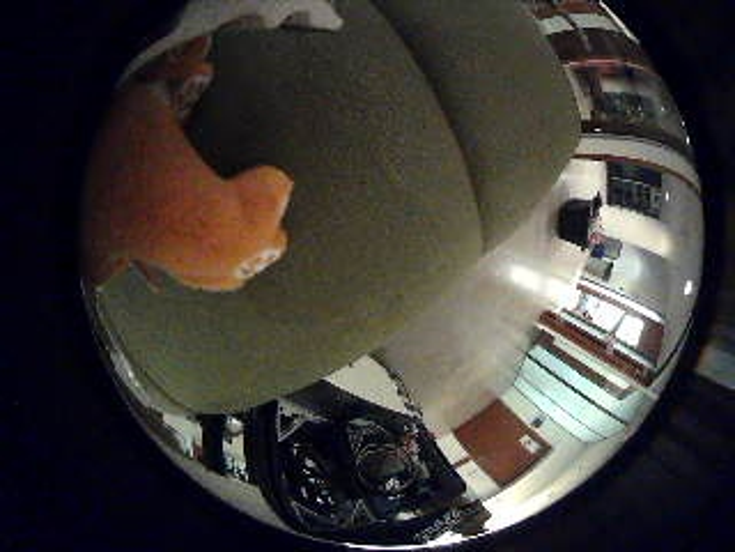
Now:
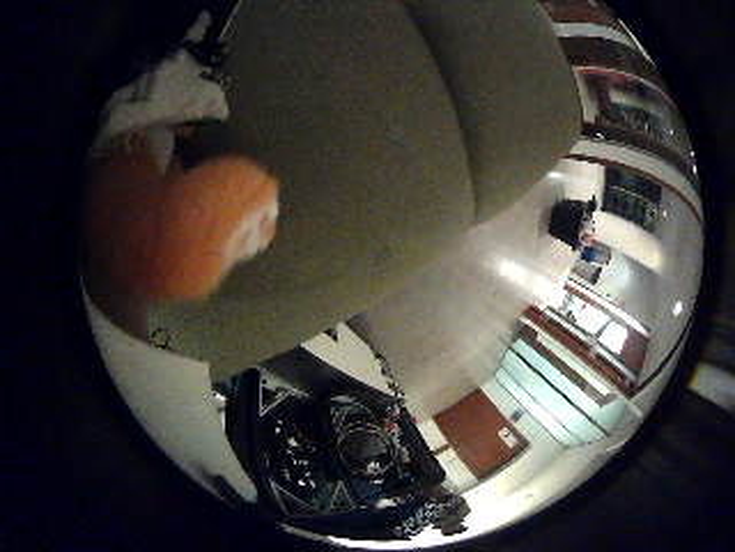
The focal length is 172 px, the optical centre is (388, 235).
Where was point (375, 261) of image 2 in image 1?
[391, 301]
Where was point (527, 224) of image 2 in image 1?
[535, 229]
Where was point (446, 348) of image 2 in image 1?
[464, 363]
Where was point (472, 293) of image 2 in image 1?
[486, 305]
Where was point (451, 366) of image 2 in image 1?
[469, 380]
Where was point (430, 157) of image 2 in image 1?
[439, 195]
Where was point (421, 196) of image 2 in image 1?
[432, 235]
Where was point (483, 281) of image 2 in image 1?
[497, 293]
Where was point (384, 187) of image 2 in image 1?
[396, 231]
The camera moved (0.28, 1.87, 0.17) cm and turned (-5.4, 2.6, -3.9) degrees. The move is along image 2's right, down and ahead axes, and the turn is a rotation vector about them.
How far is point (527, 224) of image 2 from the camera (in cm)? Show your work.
Match in image 1: (535, 229)
Lens distortion: too large to triangulate
Depth ≈ 106.6 cm
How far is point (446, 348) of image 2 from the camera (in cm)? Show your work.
Match in image 1: (464, 363)
Lens distortion: too large to triangulate
Depth ≈ 122.4 cm
